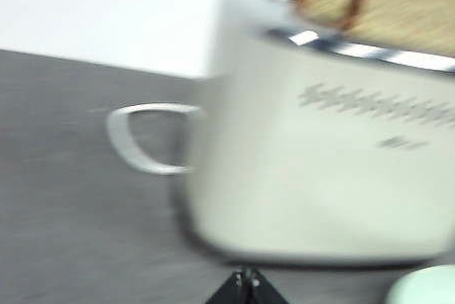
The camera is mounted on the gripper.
From where the picture was taken, the bread at pixel (411, 10) is about 12 in away.
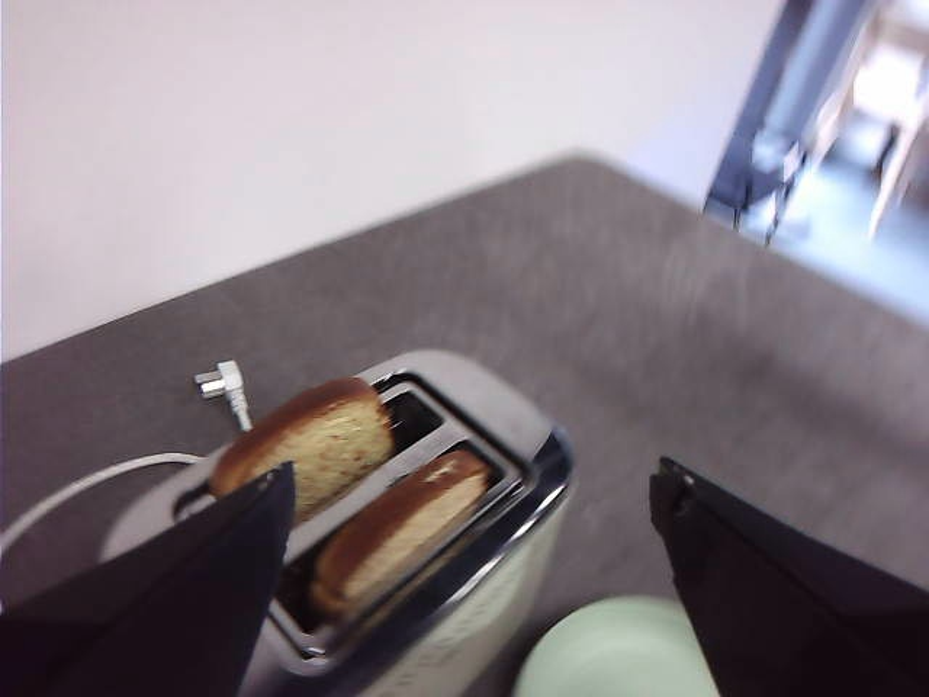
From where the picture was taken, the toaster is about 12 in away.
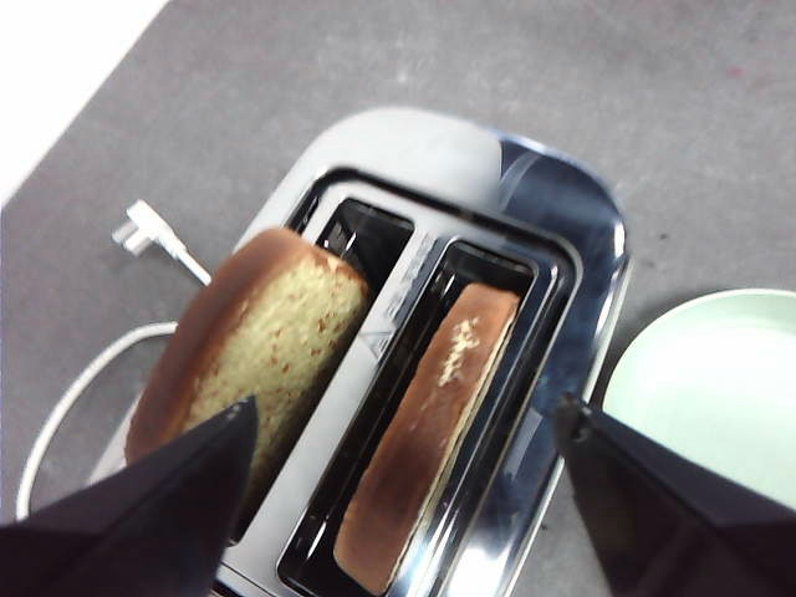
From where the picture was taken, the plate at pixel (703, 382) is about 14 in away.
